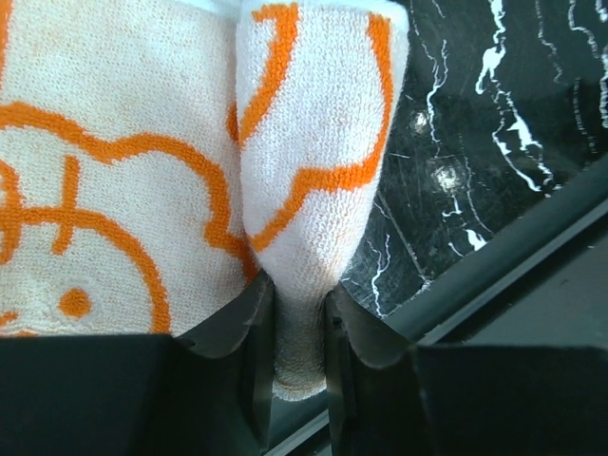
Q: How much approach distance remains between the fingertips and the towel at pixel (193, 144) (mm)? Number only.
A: 22
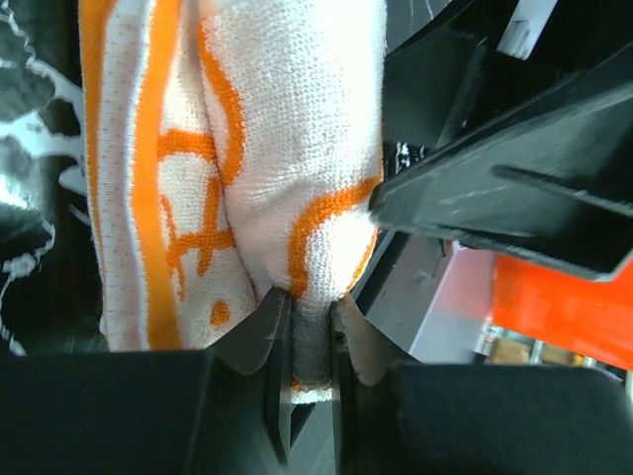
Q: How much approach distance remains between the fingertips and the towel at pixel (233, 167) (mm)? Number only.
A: 7
